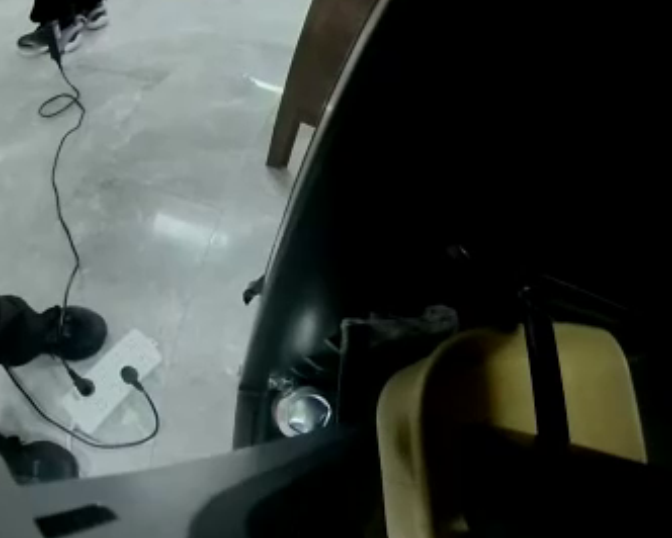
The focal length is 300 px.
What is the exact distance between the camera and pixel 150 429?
610 millimetres

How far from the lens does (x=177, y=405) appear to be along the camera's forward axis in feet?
2.130

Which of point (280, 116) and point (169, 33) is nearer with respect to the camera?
point (280, 116)

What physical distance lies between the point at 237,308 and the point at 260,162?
47.7cm

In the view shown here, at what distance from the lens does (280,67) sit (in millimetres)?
1202

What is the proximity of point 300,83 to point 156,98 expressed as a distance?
595 mm

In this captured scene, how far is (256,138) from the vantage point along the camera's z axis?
101.1 centimetres

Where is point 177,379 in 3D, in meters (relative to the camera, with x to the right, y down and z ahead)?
(-0.369, 0.244, 0.672)

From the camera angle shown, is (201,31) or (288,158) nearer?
(288,158)

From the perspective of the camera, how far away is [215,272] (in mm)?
800

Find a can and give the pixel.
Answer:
[298,411]

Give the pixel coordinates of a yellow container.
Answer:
(482, 431)

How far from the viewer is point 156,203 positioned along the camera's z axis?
0.816m

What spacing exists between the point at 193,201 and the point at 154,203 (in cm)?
10.4

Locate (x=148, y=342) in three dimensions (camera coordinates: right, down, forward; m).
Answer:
(-0.438, 0.165, 0.681)

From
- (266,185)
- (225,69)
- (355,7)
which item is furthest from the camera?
(225,69)

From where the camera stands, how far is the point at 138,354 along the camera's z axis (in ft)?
2.178

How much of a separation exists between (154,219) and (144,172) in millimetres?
160

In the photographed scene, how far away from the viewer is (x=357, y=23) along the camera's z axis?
1.765 feet
